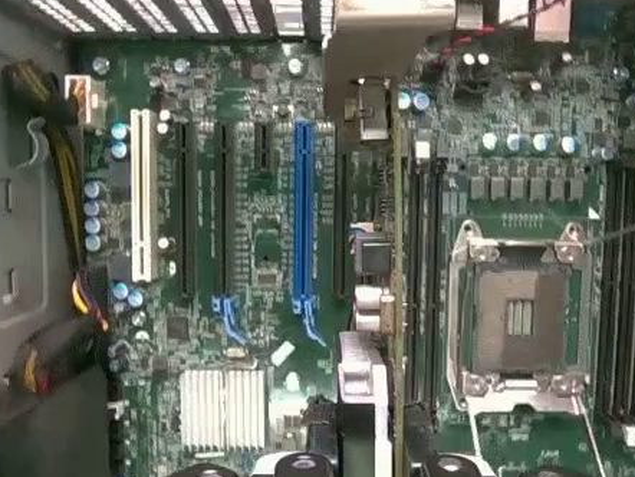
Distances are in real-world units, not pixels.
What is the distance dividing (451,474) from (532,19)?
0.235 meters

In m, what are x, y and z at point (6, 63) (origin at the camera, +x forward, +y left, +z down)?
(0.244, 0.133, -0.074)

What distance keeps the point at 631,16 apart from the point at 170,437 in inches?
12.98

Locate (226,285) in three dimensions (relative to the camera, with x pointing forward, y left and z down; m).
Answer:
(0.299, 0.048, 0.025)

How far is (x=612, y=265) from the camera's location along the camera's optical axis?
298 mm

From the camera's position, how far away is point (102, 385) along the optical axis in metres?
0.294

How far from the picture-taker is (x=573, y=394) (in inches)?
11.68

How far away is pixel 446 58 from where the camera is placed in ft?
0.968

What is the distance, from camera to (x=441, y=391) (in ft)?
0.997

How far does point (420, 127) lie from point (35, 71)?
182 mm

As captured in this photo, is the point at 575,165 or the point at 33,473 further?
the point at 575,165

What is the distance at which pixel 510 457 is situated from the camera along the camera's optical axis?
0.306m

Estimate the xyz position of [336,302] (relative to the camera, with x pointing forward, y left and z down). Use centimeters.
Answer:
(30.3, -1.1, 3.4)

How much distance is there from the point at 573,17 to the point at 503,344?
0.173 metres

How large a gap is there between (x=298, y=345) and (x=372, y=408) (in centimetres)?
17.7

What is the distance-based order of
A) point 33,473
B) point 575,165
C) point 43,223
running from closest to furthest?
1. point 33,473
2. point 43,223
3. point 575,165

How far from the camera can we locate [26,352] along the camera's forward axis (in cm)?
24.0

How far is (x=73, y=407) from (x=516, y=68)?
276mm

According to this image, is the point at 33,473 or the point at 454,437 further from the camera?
the point at 454,437

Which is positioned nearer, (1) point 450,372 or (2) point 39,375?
(2) point 39,375

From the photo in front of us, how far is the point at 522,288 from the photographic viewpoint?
299mm

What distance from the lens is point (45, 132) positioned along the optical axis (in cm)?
26.7

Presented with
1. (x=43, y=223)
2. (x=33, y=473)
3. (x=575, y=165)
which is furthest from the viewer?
(x=575, y=165)
